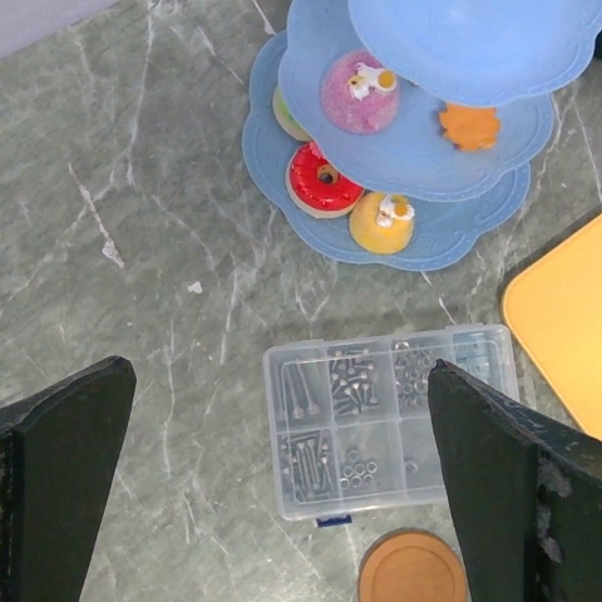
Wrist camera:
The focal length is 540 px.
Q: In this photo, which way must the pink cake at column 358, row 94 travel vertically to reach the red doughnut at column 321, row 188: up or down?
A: Down
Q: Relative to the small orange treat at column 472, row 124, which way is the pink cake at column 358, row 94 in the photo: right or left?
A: Left
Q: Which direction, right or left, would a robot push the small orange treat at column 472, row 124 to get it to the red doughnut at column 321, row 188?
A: Left
